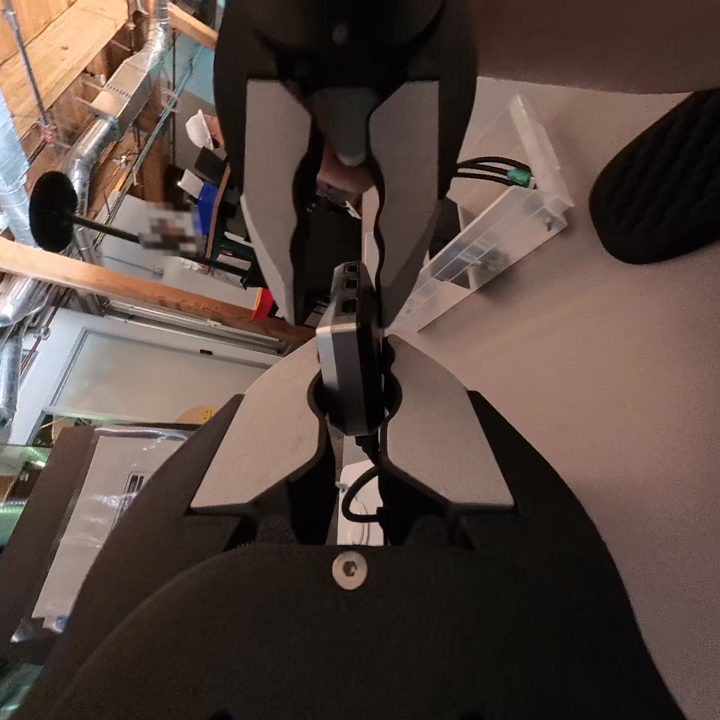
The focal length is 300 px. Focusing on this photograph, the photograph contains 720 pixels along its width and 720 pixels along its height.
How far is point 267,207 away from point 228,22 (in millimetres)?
65

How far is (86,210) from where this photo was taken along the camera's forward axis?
3.56 meters

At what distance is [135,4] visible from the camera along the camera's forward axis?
4136mm

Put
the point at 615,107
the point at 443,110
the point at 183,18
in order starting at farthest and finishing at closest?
the point at 183,18
the point at 615,107
the point at 443,110

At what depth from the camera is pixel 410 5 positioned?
0.344 ft

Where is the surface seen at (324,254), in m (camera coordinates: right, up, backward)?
(-0.130, 0.386, -1.104)

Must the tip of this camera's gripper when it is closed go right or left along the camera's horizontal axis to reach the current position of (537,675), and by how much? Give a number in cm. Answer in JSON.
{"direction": "right", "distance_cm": 2.4}

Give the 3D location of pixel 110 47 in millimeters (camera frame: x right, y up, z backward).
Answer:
(-3463, 4349, -4198)

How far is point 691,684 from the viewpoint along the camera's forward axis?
0.19 metres

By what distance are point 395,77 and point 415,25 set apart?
0.049 feet

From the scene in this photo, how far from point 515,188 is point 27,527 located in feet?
2.48

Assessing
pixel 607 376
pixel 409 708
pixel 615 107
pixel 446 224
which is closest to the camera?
pixel 409 708

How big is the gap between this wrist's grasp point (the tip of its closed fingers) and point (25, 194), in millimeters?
3788

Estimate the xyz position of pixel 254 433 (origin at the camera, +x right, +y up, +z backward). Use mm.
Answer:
(-28, -19, -80)

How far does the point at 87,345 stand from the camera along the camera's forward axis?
347.6 cm

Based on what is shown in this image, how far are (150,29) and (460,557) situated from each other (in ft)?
23.40

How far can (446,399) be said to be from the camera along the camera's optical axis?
0.09 meters

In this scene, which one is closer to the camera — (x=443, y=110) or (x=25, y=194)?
(x=443, y=110)

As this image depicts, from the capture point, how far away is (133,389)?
3.52 metres

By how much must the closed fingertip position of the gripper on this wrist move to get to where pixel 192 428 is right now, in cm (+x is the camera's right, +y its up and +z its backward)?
(-25.9, -11.6, -32.4)

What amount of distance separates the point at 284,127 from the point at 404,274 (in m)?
0.07

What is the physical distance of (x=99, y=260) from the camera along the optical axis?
446.4 cm

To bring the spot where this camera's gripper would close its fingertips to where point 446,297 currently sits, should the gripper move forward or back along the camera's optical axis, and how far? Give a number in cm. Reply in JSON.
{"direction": "forward", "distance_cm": 30.2}

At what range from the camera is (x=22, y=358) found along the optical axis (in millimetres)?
3085

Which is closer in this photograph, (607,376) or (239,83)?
(239,83)

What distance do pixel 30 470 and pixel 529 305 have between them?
529.5cm

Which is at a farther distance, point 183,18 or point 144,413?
point 183,18
